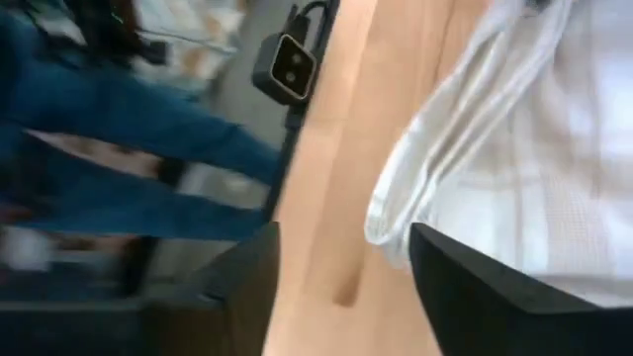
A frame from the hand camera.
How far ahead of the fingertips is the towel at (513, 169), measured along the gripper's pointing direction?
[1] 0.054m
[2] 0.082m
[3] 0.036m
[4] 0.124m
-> [1] 0.054m
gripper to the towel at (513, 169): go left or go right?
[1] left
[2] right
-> [2] right
